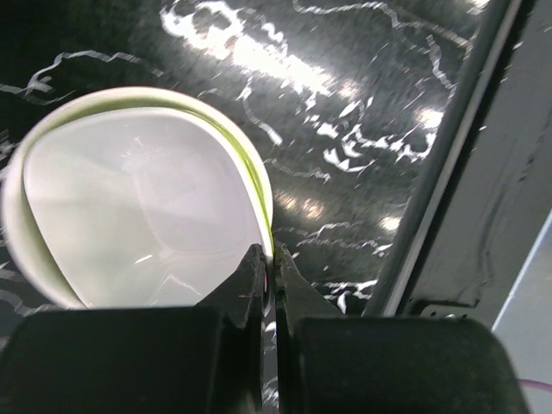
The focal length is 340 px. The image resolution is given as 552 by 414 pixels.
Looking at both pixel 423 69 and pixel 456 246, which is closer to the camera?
pixel 423 69

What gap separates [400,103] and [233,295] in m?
0.203

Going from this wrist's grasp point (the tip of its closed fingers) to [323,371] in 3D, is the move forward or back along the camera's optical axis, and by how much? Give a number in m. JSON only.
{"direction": "back", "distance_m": 0.111}

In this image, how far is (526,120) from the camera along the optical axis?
0.271 meters

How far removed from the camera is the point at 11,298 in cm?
20.3

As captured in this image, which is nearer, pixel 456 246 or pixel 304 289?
pixel 304 289

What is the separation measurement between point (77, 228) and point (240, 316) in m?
0.119

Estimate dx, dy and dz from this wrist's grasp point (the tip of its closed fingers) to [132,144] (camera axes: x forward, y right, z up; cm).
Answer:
(0.6, -6.5, 5.0)

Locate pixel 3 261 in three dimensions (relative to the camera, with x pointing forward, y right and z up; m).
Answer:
(0.195, -0.160, -0.030)

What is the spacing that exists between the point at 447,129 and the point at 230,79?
0.557 feet

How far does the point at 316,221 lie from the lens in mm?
248

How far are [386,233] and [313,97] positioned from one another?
125mm

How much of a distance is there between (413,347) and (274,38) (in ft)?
0.665

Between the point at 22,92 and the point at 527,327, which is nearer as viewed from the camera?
the point at 22,92

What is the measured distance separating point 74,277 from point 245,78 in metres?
0.141

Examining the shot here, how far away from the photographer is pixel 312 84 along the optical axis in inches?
8.42

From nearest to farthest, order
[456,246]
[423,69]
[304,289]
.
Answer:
1. [304,289]
2. [423,69]
3. [456,246]

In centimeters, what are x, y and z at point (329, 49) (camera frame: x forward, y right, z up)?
(21.0, 3.2, 10.1)

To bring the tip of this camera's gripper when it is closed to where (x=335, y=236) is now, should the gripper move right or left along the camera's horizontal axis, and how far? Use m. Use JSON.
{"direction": "right", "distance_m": 0.047}

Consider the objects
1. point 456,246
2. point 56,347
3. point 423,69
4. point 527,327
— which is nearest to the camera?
point 56,347

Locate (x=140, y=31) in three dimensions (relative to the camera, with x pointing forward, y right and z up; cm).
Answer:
(17.7, -7.3, 9.5)

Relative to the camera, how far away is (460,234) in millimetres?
293

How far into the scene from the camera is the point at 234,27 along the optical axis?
19.0 cm

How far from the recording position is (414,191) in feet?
0.871

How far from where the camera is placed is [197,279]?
0.583 feet

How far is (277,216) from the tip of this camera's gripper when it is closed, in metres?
0.089

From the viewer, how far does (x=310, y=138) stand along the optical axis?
0.740 feet
